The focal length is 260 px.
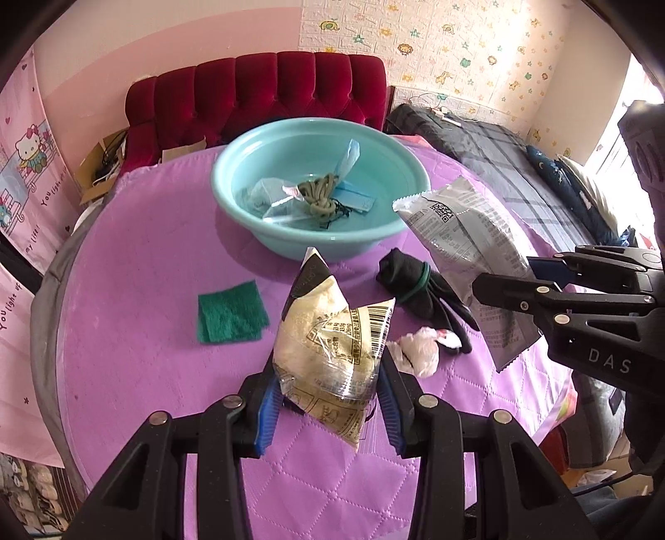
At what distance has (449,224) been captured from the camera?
13.5cm

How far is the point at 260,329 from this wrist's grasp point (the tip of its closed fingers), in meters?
0.154

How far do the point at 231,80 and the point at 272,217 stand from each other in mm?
1011

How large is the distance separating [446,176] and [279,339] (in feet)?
1.643

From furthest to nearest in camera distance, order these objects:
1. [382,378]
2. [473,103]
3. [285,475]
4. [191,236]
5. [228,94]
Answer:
[473,103], [228,94], [191,236], [285,475], [382,378]

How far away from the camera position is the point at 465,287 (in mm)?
145

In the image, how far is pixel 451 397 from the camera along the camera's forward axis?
0.246 m

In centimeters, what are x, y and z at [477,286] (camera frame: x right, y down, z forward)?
(8.9, -0.1, 13.3)

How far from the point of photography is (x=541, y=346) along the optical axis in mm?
276

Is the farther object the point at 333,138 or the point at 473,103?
the point at 473,103

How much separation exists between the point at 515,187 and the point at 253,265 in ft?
4.084

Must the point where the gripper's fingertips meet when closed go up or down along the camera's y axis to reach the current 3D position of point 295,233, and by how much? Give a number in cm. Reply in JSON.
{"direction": "up", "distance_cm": 8.2}

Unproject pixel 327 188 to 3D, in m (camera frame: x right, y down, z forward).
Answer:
(0.000, -0.137, 0.337)

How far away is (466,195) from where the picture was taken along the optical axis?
141 millimetres

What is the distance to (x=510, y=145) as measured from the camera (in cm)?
121.5

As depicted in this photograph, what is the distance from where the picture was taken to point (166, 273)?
289 millimetres

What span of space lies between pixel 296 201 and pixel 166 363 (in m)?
0.247

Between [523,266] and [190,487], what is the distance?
1.106ft

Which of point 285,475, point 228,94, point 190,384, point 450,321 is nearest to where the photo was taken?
point 285,475

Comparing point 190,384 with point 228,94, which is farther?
point 228,94

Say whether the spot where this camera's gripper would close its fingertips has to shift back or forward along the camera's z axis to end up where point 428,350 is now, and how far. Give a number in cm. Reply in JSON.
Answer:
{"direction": "forward", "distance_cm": 9.5}

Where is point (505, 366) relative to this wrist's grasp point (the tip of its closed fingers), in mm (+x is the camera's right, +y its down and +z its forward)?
(123, 20, 9)

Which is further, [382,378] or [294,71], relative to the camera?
[294,71]

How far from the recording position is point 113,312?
0.816 feet

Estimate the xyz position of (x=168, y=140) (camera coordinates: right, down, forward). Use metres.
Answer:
(-0.711, -0.658, 0.835)

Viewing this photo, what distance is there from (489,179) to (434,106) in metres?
0.716

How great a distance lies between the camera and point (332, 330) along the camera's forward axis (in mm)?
100
